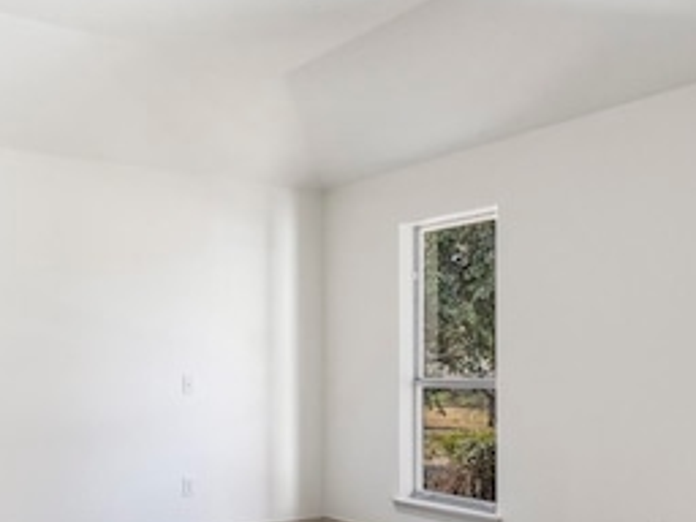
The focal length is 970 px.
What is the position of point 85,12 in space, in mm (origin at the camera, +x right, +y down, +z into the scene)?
(-1222, -1142, 4590)

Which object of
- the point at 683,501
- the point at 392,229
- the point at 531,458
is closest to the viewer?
the point at 683,501

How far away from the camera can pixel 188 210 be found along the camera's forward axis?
646 centimetres

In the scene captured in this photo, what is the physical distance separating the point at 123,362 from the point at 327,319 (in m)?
1.58

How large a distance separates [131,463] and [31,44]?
8.58ft

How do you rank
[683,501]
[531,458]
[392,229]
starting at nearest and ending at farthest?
[683,501]
[531,458]
[392,229]

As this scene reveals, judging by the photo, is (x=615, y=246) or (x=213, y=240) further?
(x=213, y=240)

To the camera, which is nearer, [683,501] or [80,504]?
[683,501]

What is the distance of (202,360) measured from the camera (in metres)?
6.40

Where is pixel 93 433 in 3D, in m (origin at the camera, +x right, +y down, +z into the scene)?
(-1.58, 1.08, 5.90)

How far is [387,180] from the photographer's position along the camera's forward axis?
21.4 ft

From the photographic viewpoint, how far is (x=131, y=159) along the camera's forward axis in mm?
6180

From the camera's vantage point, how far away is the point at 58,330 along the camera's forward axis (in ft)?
19.1

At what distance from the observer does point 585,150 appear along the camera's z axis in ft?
16.8

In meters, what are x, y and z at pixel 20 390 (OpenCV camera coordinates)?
(-1.95, 0.77, 5.65)

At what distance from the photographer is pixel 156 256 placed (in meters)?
6.28

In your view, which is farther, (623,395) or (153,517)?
(153,517)

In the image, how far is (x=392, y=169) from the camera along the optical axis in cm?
644

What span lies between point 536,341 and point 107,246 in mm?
2722

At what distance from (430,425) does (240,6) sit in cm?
297

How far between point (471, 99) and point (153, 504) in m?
3.17

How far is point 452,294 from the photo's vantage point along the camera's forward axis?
242 inches

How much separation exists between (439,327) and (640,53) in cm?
234
